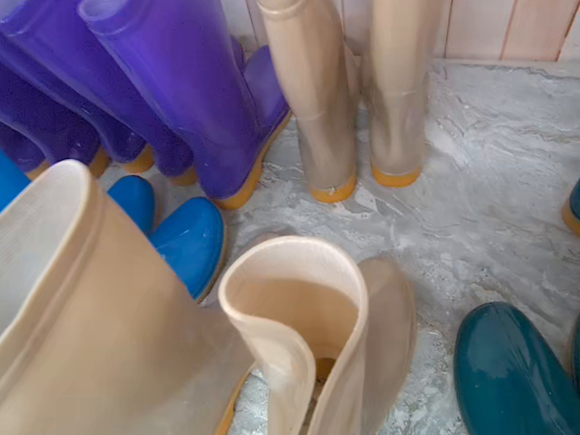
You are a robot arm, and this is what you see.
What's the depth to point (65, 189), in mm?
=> Close to 212 millimeters.
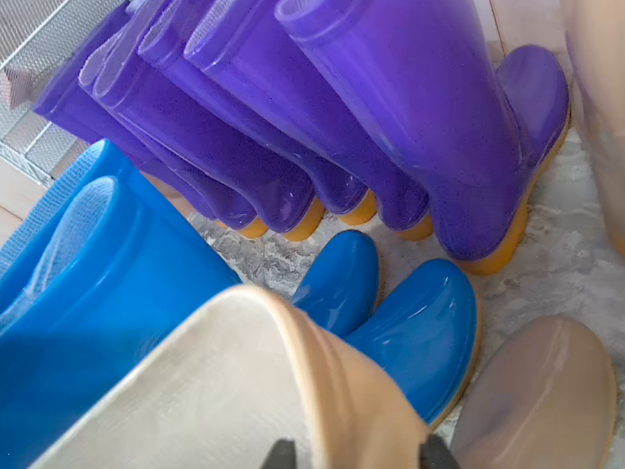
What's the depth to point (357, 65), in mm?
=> Close to 215 millimeters.
